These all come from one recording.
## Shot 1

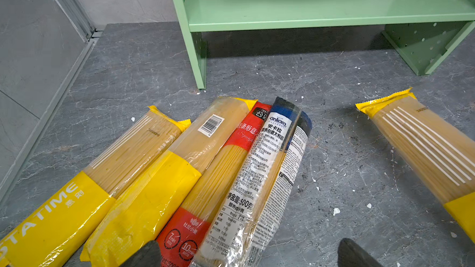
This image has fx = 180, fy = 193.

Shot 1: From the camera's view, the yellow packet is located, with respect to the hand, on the left.
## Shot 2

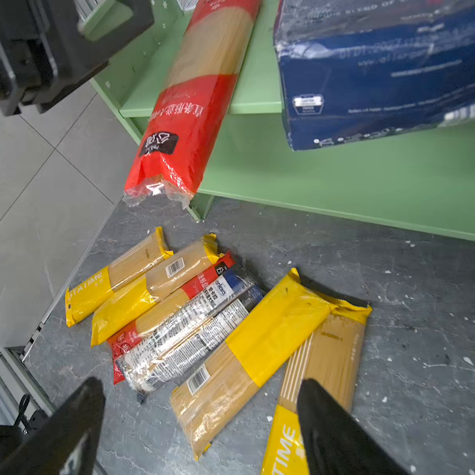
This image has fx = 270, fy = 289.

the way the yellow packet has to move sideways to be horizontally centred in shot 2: right.
